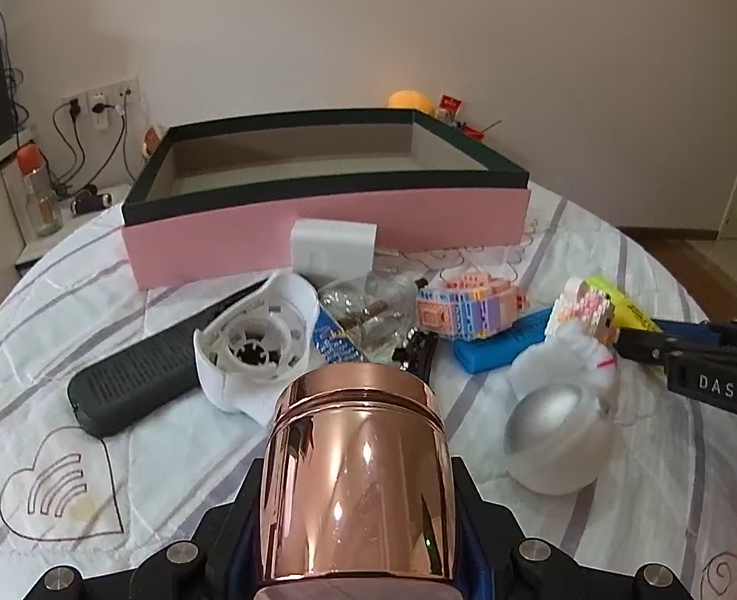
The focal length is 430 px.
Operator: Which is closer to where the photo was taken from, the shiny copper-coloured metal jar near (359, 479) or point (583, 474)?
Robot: shiny copper-coloured metal jar near (359, 479)
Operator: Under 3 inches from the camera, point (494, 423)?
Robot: Nope.
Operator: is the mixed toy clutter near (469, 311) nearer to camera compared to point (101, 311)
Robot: Yep.
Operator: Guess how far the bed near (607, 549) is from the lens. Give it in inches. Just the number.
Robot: 4.9
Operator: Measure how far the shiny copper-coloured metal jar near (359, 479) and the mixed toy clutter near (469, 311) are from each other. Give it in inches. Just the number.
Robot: 5.3
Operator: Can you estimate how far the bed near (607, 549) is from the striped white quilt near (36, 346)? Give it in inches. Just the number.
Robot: 12.2
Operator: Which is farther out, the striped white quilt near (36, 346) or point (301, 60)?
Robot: point (301, 60)
